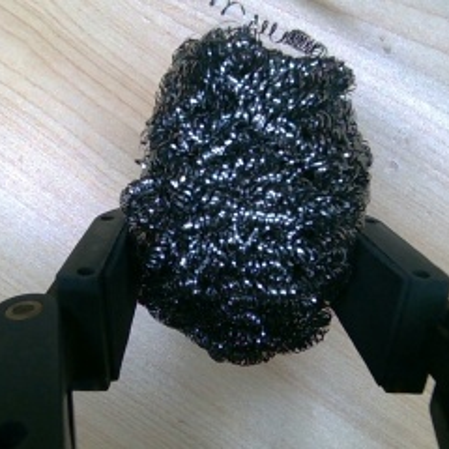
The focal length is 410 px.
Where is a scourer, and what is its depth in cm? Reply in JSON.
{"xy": [242, 204], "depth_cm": 7.6}
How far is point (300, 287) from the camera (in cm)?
7.8
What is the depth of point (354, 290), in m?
0.09
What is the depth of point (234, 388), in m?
0.16
